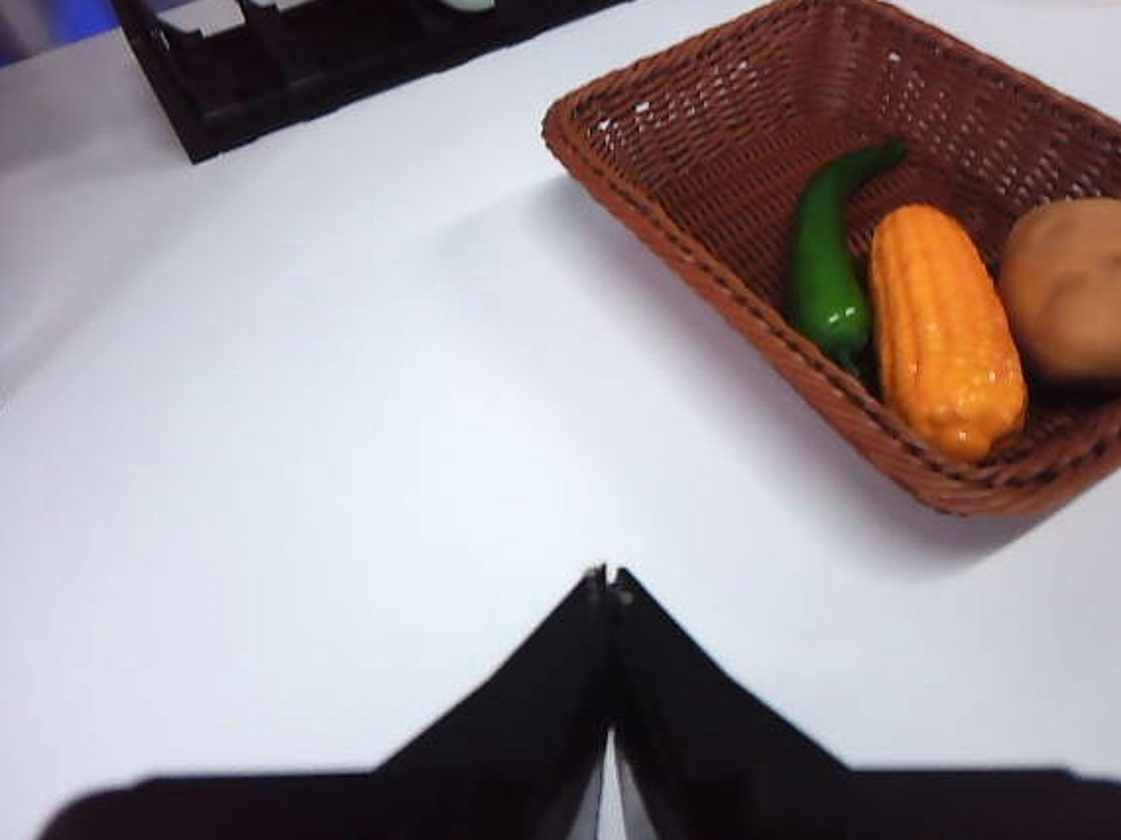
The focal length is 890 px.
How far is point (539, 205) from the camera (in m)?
0.490
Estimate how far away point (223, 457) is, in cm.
40.2
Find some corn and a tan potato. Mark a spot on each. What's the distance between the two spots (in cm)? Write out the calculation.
Corn: pixel (950, 366), depth ≈ 31.5 cm
Tan potato: pixel (1094, 274), depth ≈ 32.2 cm
Gap in the image plane ≈ 6.3 cm
Depth gap = 32.2 - 31.5 = 0.7 cm
Total distance = √(gap in the image plane² + depth gap²) = √(6.3² + 0.7²) = 6.3 cm
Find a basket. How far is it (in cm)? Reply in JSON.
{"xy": [697, 142], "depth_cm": 47.2}
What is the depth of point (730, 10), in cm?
59.6
